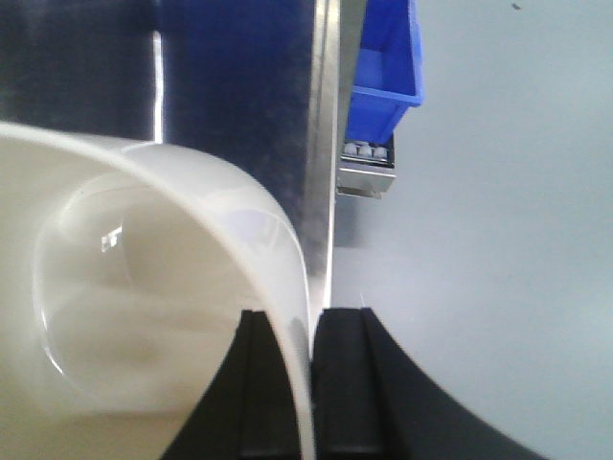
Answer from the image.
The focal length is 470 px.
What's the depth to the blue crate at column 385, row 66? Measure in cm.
114.3 cm
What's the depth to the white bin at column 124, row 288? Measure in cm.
17.4 cm
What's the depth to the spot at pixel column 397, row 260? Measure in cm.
113.4 cm
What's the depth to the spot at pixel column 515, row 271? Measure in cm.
113.6 cm
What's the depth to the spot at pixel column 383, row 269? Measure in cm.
112.2 cm
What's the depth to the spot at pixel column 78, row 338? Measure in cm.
16.9 cm
